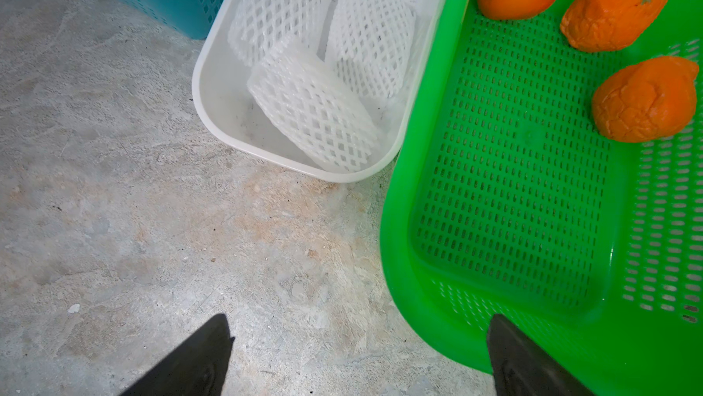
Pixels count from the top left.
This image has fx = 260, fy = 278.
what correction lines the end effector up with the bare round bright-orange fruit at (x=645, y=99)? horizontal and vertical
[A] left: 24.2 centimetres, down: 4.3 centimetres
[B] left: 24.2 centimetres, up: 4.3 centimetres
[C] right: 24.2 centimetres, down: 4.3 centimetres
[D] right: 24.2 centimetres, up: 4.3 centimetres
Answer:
[D]
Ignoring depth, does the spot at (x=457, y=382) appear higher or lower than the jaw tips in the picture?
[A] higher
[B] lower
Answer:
[B]
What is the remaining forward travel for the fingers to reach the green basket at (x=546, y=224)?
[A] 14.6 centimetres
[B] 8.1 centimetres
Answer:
[A]
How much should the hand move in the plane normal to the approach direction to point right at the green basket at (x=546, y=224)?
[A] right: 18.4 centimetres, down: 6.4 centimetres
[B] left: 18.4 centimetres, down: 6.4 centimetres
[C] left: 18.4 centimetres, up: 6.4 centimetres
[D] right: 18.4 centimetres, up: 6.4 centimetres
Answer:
[A]
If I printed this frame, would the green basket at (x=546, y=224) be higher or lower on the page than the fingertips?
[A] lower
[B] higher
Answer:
[B]
